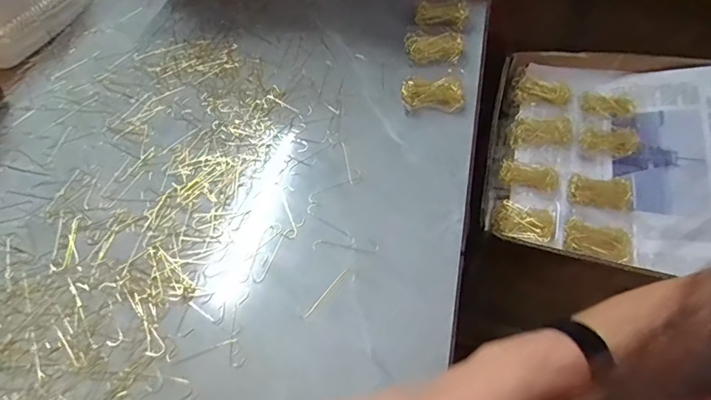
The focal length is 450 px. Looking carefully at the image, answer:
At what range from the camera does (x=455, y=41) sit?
581 mm

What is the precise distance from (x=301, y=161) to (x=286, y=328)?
0.191 metres

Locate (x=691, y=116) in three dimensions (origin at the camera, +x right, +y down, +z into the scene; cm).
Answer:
(45.5, -11.3, 60.9)

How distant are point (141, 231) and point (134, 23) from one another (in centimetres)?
38.6

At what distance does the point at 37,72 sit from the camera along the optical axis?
0.631m

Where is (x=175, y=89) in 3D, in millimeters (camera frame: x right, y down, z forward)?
(-236, -145, 588)

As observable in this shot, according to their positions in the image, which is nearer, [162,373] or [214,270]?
[162,373]

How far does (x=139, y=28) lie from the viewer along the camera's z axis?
2.195 feet

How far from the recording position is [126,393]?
1.227 feet

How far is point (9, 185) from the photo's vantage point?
1.667 feet

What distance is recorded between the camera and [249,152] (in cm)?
51.7

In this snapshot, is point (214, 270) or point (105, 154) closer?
point (214, 270)

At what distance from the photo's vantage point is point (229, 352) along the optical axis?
38.7 centimetres

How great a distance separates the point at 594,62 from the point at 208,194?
582mm

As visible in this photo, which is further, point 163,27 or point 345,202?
point 163,27

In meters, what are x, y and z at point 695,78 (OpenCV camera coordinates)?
(0.488, -0.174, 0.645)

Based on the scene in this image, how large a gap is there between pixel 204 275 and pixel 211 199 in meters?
0.088

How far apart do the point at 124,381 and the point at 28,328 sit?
0.375ft

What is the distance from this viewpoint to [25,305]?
0.424 metres

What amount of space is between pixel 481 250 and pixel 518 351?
0.789 ft

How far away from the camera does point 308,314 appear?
0.400 m

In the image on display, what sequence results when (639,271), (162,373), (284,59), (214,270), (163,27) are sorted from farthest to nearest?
(163,27) > (284,59) > (639,271) > (214,270) > (162,373)

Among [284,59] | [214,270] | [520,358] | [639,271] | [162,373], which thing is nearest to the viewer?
[520,358]
